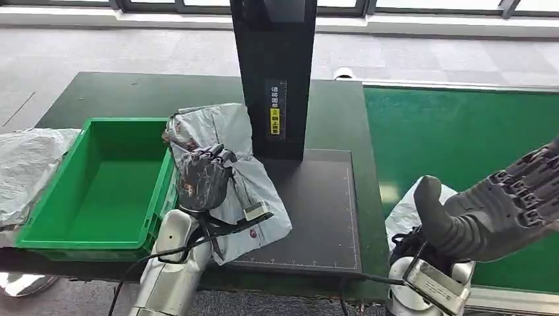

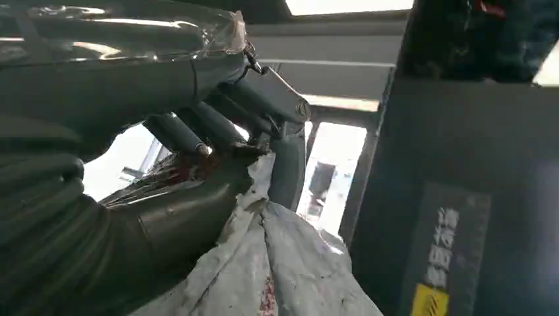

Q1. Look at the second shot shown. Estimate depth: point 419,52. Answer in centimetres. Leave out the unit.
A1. 30.7

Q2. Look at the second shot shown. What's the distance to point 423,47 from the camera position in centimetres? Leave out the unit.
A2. 30.8

